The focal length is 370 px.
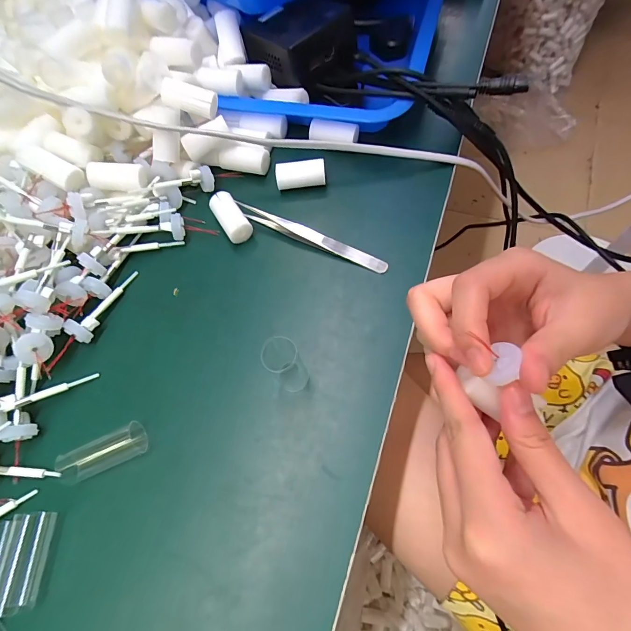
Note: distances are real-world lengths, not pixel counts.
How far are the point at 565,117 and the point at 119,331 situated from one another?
158.3 centimetres

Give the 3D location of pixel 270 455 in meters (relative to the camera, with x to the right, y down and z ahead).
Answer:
(-0.028, 0.087, 0.232)

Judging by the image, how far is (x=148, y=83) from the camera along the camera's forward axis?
0.283 metres

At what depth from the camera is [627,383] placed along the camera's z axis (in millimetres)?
262

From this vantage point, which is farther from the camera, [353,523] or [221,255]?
[221,255]

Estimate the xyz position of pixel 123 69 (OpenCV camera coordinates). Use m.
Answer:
(-0.143, -0.184, 0.278)

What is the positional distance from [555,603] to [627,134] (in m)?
1.730

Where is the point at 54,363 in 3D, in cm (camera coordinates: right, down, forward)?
(-18.4, 3.4, 26.3)

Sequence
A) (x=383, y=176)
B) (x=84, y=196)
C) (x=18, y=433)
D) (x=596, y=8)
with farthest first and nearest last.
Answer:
(x=596, y=8) → (x=383, y=176) → (x=84, y=196) → (x=18, y=433)

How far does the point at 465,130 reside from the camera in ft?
0.982

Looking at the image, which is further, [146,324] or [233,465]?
[146,324]

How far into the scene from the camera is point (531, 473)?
0.514ft

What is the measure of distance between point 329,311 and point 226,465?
121mm

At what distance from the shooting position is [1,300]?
0.778ft

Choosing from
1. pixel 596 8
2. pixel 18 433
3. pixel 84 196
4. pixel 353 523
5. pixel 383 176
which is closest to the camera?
pixel 353 523

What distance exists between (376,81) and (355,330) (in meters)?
0.212

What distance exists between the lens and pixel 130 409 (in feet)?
0.841

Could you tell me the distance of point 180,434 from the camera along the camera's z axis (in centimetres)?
24.4

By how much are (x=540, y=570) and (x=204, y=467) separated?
0.594 ft

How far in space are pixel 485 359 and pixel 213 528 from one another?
18.1 centimetres

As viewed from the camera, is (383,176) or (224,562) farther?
(383,176)

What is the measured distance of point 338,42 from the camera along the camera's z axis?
32.2cm

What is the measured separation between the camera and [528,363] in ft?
0.521
